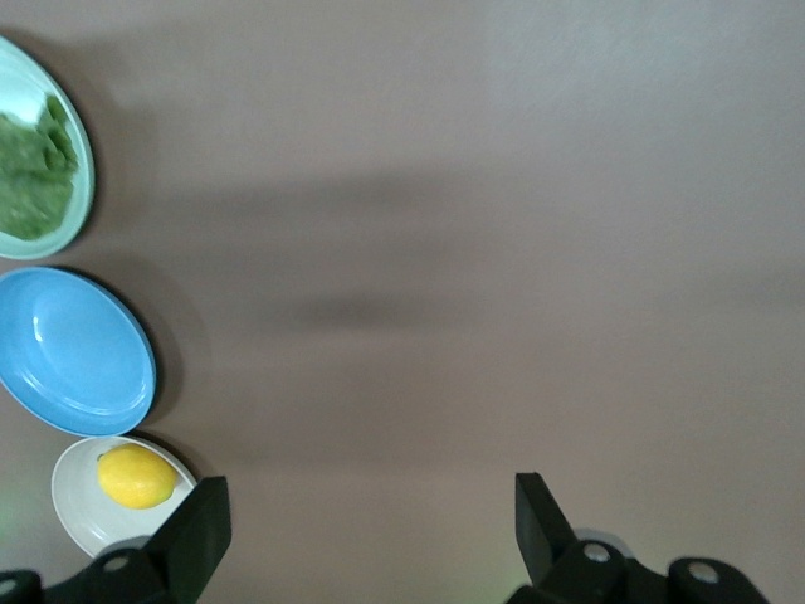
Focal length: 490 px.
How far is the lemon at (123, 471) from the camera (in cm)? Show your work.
True span ≈ 8.9 cm
Opposite edges: (98, 459), (170, 495)
Span in the image = sqrt((170 - 98)^2 + (495 - 459)^2) = 80 px
Depth = focal length * true span / span in the image = 490 * 8.9 / 80 = 54.5 cm
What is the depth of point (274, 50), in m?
0.378
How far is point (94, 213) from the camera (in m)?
0.462
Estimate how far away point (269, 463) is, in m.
0.532
